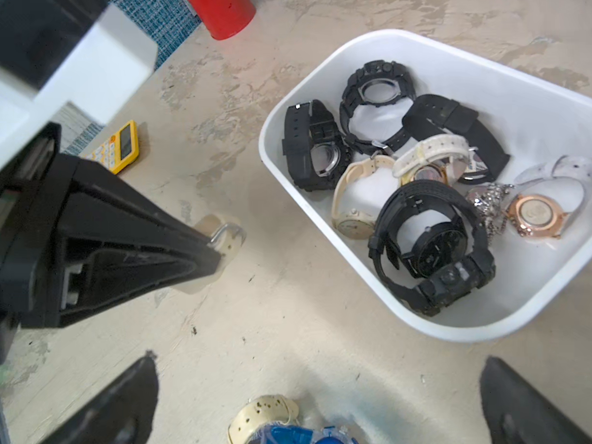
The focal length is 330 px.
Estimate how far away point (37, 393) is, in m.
0.332
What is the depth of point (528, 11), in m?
0.340
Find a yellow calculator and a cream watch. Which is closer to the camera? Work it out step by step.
Yellow calculator: pixel (119, 149), depth: about 48.7 cm
Cream watch: pixel (437, 159), depth: about 23.9 cm
Comparison: 23.9 < 48.7
Closer: cream watch
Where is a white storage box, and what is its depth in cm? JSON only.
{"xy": [544, 120], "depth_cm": 22.3}
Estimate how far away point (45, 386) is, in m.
0.333
